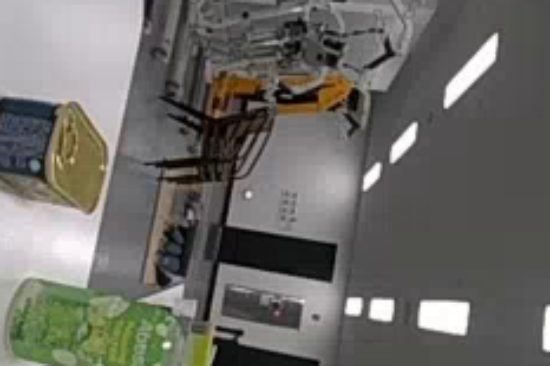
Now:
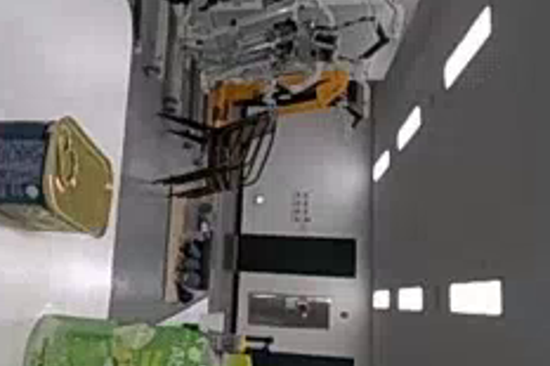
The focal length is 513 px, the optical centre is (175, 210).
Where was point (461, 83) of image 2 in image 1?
[460, 106]
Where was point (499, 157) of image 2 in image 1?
[485, 182]
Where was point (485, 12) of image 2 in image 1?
[492, 40]
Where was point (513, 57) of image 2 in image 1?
[513, 87]
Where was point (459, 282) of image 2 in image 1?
[429, 298]
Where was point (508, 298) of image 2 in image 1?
[474, 320]
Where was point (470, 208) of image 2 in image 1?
[451, 229]
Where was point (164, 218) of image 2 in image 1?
[151, 200]
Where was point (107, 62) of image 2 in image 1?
[115, 49]
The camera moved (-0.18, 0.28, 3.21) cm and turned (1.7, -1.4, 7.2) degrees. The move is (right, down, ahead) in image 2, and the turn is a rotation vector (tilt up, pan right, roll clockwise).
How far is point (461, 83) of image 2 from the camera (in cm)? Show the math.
In image 1: (460, 106)
Lens distortion: small
With the camera's turn undone = (460, 106) rotated by (-1.7, 1.4, -7.2) degrees = (460, 85)
Disparity in y = 85 - 83 = 2 px, too small to triangulate
Estimated depth ≈ 518.3 cm
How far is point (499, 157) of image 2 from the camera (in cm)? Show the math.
In image 1: (485, 182)
Lens distortion: small
With the camera's turn undone = (485, 182) rotated by (-1.7, 1.4, -7.2) degrees = (496, 157)
Disparity in x = 496 - 499 = -3 px, too small to triangulate
Estimated depth ≈ 427.5 cm
